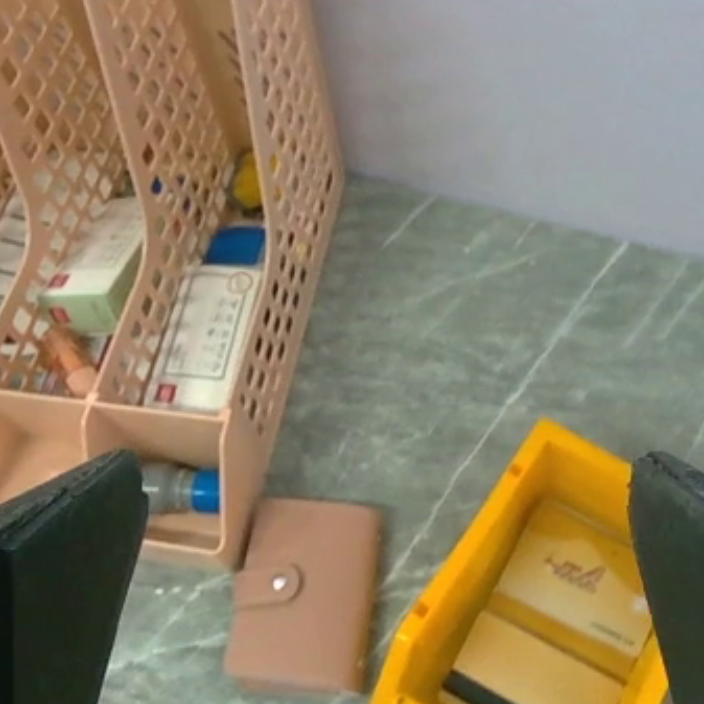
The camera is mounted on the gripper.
Input: Determine whether the card holder at <308, 594> is wider than 5.2 centimetres. (yes/no)
Output: Yes
Input: Distance of the yellow bin at <448, 652> from the lens? Round it. Answer in a sentence.
Output: The picture puts the yellow bin at <448, 652> at a depth of 44 centimetres.
Input: From the card holder at <308, 594>, how far is the yellow bin at <448, 652>? Round it. Answer in a sentence.
Output: The Euclidean distance from the card holder at <308, 594> to the yellow bin at <448, 652> measures 9 centimetres.
